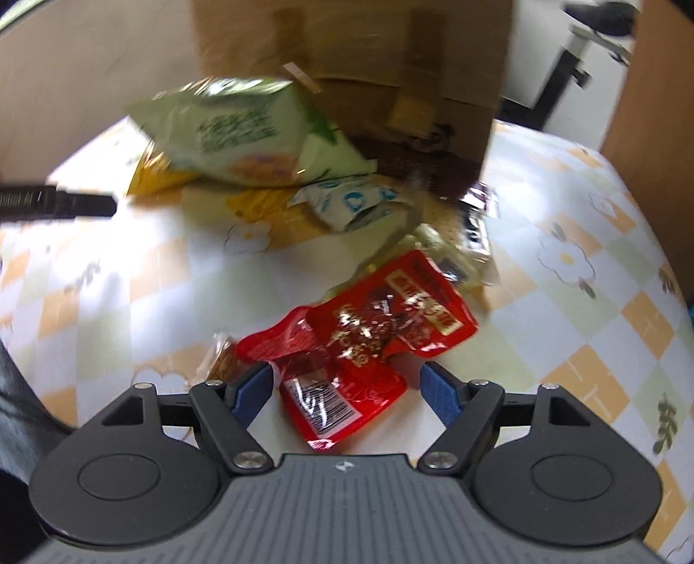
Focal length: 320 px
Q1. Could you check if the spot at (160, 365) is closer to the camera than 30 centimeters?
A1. yes

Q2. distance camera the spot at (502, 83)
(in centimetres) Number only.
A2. 17.2

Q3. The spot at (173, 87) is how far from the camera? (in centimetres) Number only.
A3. 90.6

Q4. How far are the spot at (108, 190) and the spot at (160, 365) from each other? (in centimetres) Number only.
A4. 28.3

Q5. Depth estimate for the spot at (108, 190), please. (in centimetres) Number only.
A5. 31.1

